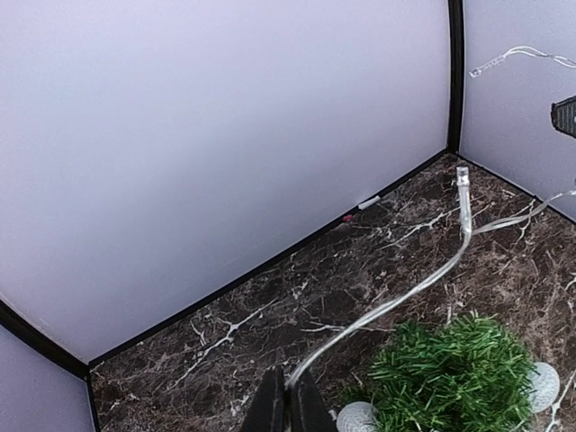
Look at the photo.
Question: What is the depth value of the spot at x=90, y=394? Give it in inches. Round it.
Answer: I'd estimate 21 inches.

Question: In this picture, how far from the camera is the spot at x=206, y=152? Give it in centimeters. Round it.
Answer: About 50 centimeters.

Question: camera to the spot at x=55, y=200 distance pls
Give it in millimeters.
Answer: That's 402 millimeters.

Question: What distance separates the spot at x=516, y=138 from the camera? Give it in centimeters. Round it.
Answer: The spot at x=516, y=138 sits about 64 centimeters away.

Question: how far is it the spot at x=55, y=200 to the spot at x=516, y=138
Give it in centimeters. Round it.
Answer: Around 103 centimeters.

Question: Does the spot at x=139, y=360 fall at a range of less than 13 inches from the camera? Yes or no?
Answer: No

